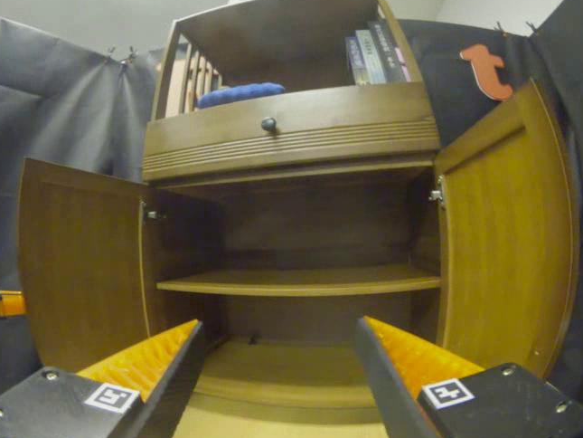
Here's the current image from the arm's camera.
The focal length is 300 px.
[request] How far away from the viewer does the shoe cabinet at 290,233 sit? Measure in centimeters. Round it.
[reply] 88 cm.
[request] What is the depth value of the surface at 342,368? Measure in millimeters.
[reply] 662 mm.
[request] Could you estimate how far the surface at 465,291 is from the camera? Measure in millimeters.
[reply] 345 mm.
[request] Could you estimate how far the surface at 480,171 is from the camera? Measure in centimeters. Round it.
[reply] 28 cm.
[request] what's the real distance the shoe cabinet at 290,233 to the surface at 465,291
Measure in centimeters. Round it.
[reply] 59 cm.
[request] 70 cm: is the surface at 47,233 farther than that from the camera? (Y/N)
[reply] N.
